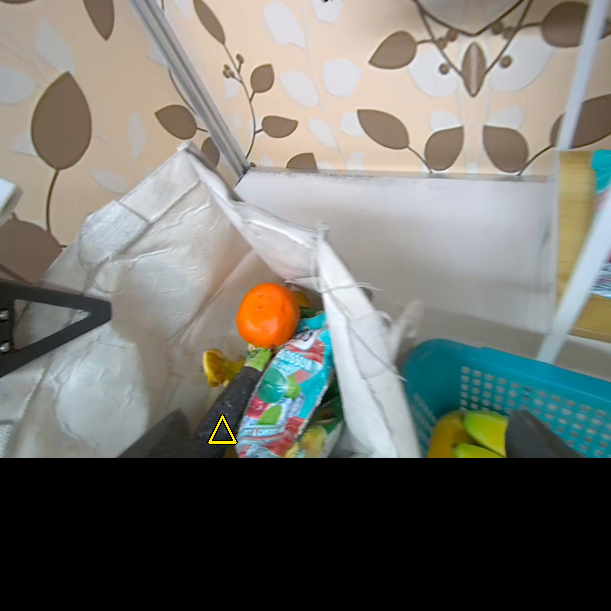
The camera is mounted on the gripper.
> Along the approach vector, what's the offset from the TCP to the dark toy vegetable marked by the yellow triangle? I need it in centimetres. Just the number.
15.6
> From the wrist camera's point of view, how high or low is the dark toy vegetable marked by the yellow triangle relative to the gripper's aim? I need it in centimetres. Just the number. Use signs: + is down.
+22.1
